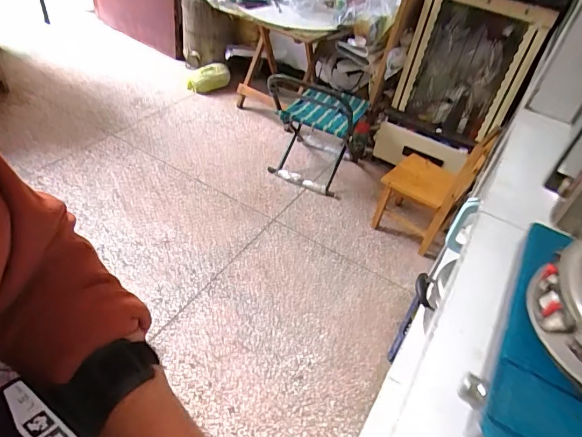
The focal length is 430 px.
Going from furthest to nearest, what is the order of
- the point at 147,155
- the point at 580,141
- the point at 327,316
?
the point at 147,155
the point at 327,316
the point at 580,141

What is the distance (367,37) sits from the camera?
87.31 inches

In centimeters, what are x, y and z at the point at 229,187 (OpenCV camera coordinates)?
(-32.2, -16.2, 225.7)

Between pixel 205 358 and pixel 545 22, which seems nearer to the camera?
pixel 205 358

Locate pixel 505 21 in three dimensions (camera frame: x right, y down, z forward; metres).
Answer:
(0.864, -0.795, 1.741)

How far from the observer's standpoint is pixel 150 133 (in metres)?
2.541

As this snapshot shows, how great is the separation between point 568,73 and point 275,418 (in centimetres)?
124.0

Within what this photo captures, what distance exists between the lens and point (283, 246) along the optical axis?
1905 millimetres

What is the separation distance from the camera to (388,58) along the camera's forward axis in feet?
6.502

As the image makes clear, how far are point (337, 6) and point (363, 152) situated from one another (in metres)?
0.793

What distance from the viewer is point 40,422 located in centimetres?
24.7

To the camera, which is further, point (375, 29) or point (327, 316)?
point (375, 29)

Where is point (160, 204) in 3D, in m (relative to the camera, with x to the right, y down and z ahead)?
(-0.634, -0.069, 2.100)

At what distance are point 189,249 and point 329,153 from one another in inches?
43.81

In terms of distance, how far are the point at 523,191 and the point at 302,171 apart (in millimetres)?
1661

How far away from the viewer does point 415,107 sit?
2.205 metres

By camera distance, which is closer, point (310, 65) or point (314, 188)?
point (314, 188)

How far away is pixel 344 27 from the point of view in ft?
7.125

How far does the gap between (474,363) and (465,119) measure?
1.864 meters

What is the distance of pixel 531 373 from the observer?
0.436 m

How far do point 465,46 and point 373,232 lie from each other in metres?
0.920

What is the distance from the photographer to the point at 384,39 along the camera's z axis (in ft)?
6.915

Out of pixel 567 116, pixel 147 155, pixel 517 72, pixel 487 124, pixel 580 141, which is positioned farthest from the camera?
pixel 147 155
